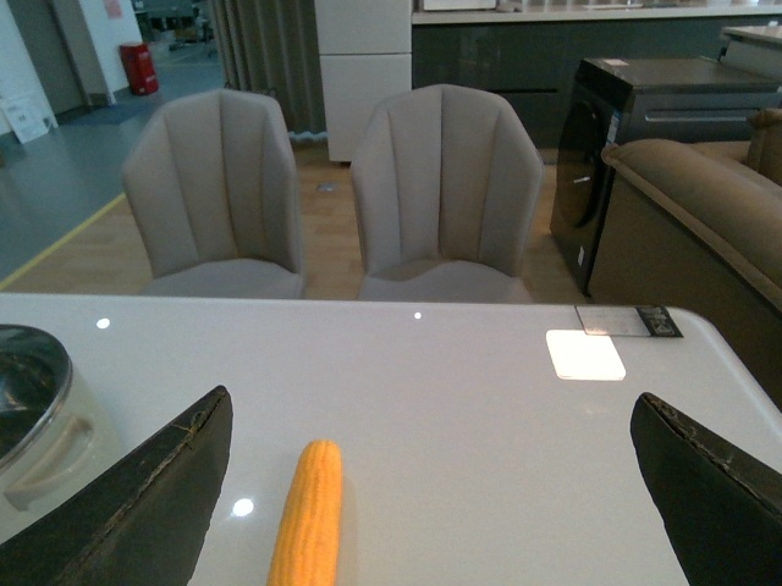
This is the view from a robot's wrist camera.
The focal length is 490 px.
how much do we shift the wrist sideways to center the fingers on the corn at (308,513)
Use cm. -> left 7.5 centimeters
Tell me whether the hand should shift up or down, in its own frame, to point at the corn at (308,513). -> down
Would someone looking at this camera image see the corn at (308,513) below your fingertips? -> yes
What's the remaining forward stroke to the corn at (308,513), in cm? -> about 17.4 centimeters
